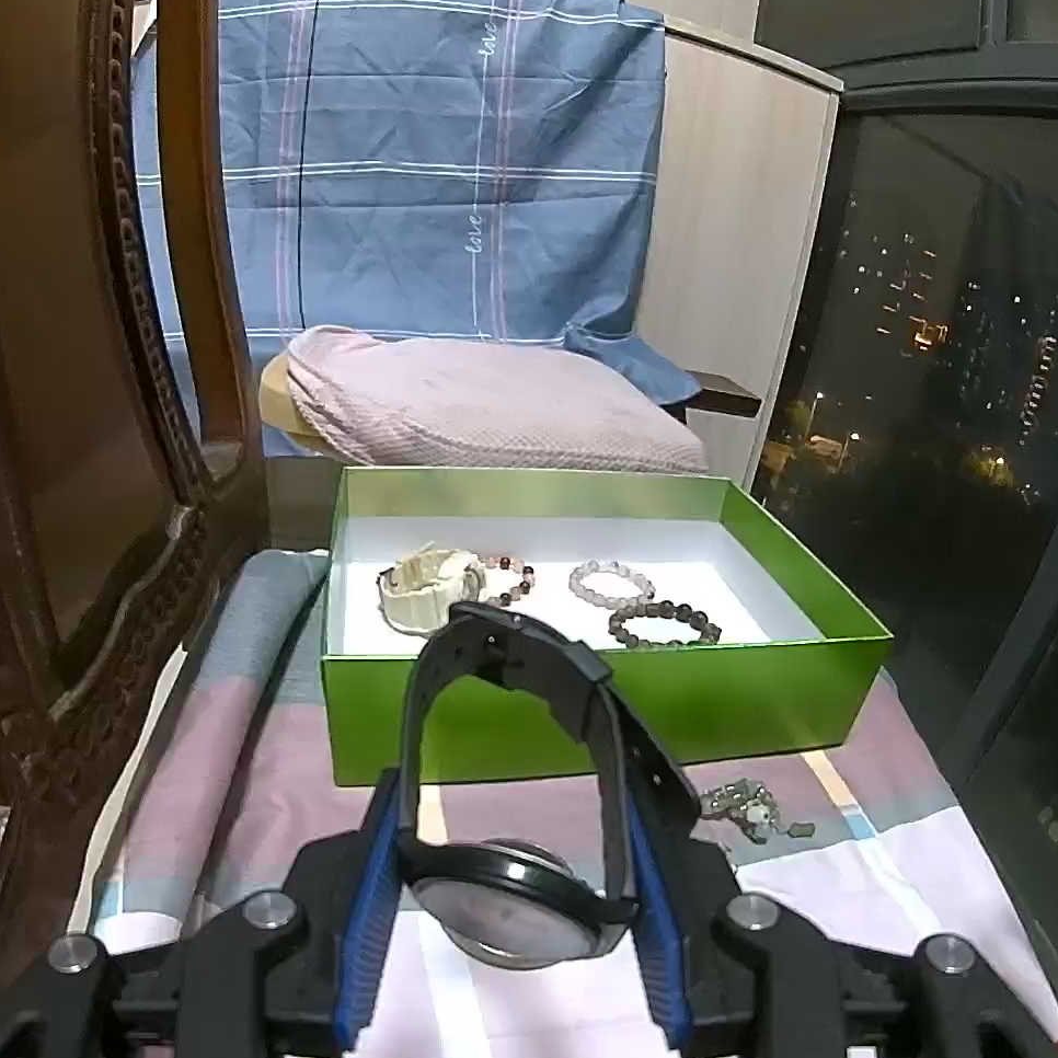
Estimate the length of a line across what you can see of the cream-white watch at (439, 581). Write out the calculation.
Real size: about 6.4 cm
Edges: (385, 617), (477, 557)
Size in the image = sqrt((477 - 385)^2 + (617 - 557)^2) = 110 px
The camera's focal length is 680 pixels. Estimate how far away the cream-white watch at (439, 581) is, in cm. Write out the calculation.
Depth = focal length * real size / size in the image = 680 * 6.4 / 110 = 39.6 cm
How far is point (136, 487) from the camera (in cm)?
23.7
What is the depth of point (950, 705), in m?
0.842
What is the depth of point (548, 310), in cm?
104.6
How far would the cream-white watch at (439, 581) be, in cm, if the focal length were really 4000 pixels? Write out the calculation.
Depth = focal length * real size / size in the image = 4000 * 6.4 / 110 = 232.7 cm
